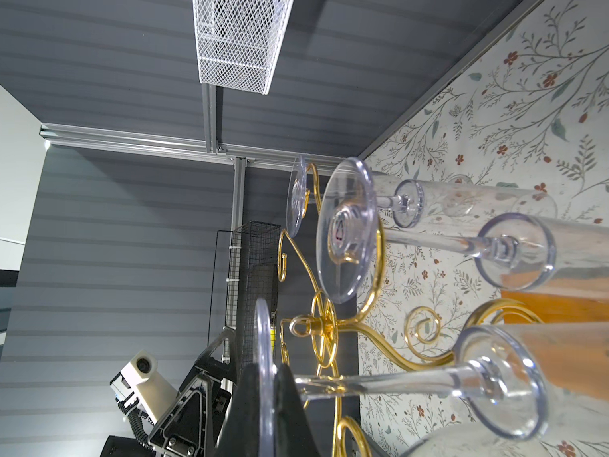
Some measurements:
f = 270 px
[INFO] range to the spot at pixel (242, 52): 35 centimeters
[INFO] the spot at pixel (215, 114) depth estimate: 64 centimeters
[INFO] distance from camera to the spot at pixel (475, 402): 13 centimeters
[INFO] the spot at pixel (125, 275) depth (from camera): 69 centimeters
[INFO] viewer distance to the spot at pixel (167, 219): 75 centimeters
